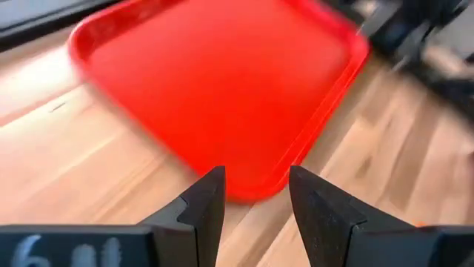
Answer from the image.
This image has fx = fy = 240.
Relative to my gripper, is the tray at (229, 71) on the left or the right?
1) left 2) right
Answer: 1) left
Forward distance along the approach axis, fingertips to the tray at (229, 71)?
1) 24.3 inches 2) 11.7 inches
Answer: 2) 11.7 inches
